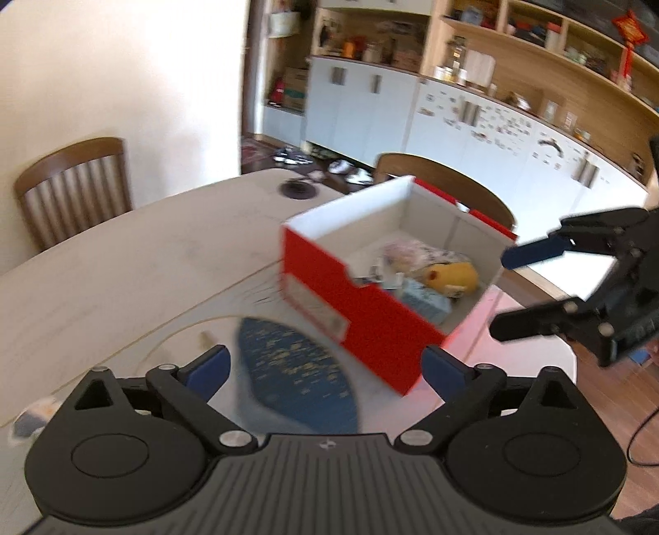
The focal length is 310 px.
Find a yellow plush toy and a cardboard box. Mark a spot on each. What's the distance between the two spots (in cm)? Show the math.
Yellow plush toy: at (456, 279), depth ≈ 38.2 cm
Cardboard box: at (314, 261), depth ≈ 32.4 cm
Difference across the image ≈ 18.3 cm
Depth difference = 38.2 - 32.4 = 5.8 cm
Distance = √(difference across the image² + depth difference²) = √(18.3² + 5.8²) = 19.2 cm
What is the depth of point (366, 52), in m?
2.04
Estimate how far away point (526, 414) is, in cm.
6.1
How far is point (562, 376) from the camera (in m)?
0.08
